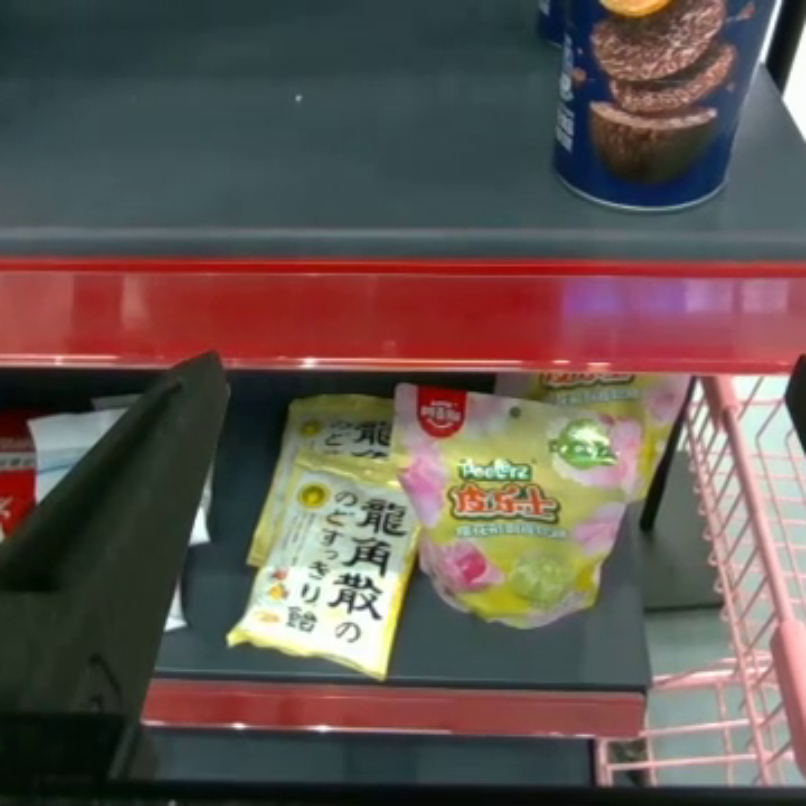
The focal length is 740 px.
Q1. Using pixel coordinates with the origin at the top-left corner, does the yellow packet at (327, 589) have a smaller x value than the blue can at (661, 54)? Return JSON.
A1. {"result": "yes"}

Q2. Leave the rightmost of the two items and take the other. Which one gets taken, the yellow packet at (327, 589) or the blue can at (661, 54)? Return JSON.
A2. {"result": "the yellow packet"}

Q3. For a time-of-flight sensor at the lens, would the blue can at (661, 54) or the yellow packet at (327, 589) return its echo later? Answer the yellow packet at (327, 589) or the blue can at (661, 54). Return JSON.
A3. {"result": "the yellow packet"}

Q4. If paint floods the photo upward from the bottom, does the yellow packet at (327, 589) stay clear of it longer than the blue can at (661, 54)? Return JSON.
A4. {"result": "no"}

